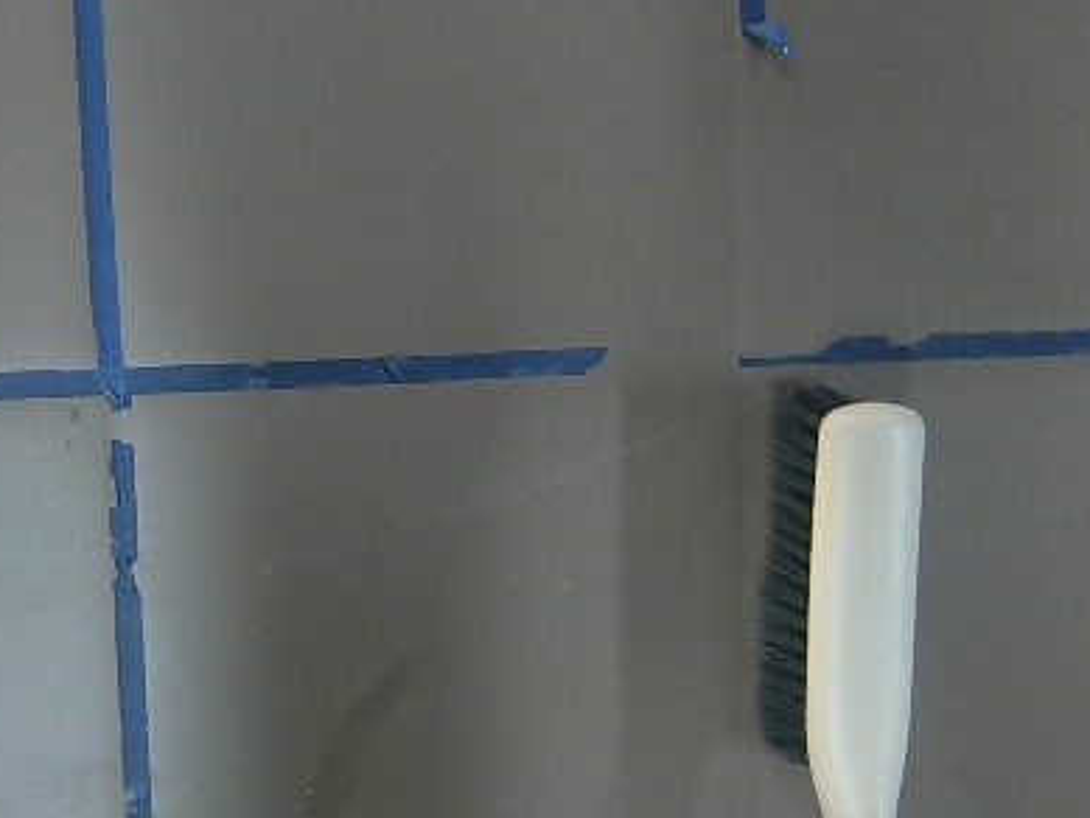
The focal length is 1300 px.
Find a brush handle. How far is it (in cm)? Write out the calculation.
Pixel: (870, 446)
Opposite edges: (810, 765), (900, 770)
Size in pixels = sqrt((900 - 810)**2 + (770 - 765)**2) = 90 px
Real size ~ 3.2 cm
Depth = focal length * real size / size in pixels = 1300 * 3.2 / 90 = 46.2 cm
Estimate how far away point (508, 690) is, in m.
0.51
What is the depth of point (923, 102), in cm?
49.5
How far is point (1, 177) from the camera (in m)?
0.47
